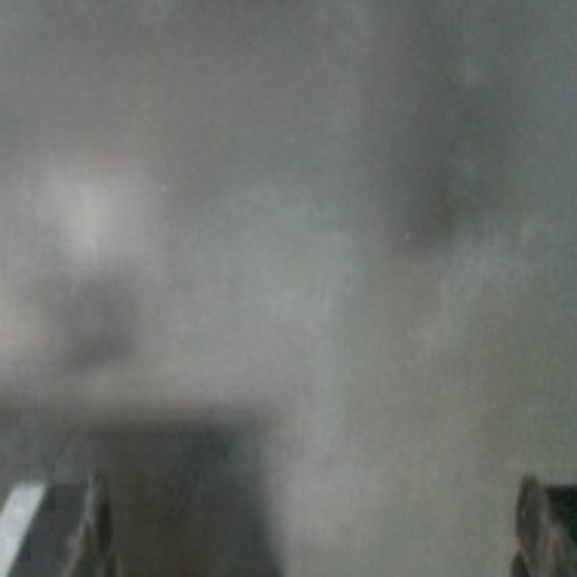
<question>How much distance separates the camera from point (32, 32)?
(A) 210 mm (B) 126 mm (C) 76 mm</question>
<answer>C</answer>
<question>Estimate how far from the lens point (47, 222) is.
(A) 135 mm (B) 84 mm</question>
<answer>B</answer>
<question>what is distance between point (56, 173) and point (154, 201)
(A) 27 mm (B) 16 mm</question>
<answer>B</answer>
